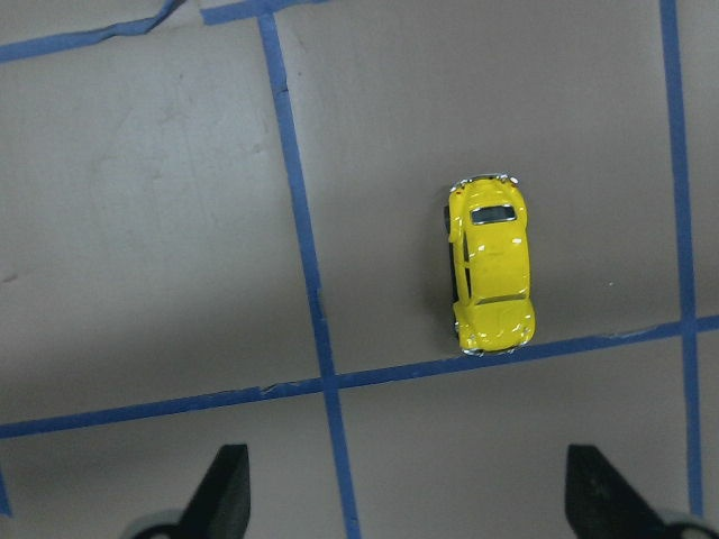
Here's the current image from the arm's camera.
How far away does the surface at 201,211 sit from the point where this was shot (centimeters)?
About 33.5 centimeters.

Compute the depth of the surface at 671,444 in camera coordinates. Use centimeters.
35.8 centimeters.

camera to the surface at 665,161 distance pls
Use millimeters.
327 millimeters or so.

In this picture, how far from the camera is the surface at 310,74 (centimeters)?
About 32.1 centimeters from the camera.

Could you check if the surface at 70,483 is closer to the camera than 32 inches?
Yes

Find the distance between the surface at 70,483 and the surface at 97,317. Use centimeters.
Straight line: 12.4 centimeters.

